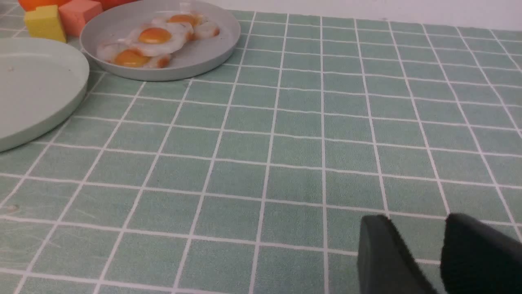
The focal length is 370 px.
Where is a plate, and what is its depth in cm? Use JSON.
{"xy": [204, 53], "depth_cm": 44.2}
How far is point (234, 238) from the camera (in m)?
0.26
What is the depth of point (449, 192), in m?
0.30
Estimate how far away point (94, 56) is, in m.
0.42
